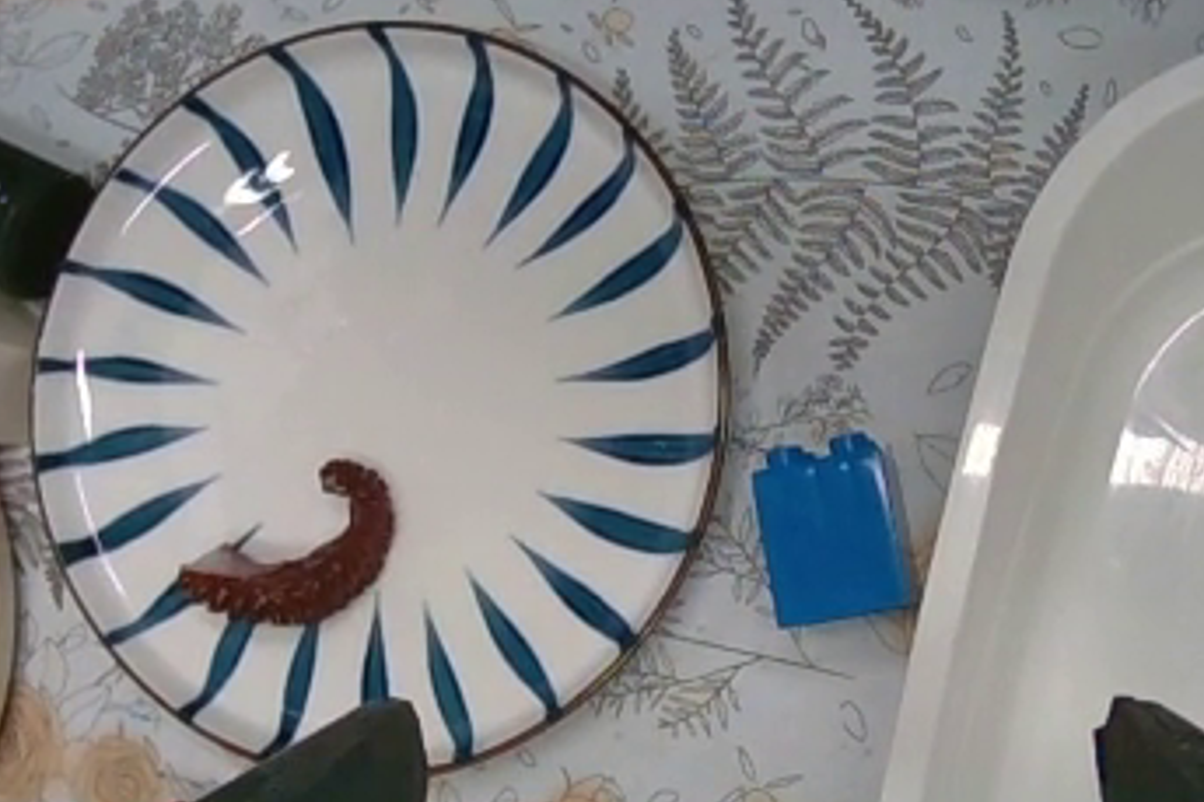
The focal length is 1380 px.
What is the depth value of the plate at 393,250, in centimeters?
about 37.7 centimeters
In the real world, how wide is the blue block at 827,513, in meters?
about 0.031 meters
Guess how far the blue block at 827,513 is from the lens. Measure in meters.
about 0.323 meters
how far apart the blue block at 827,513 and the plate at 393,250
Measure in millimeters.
about 148 millimeters
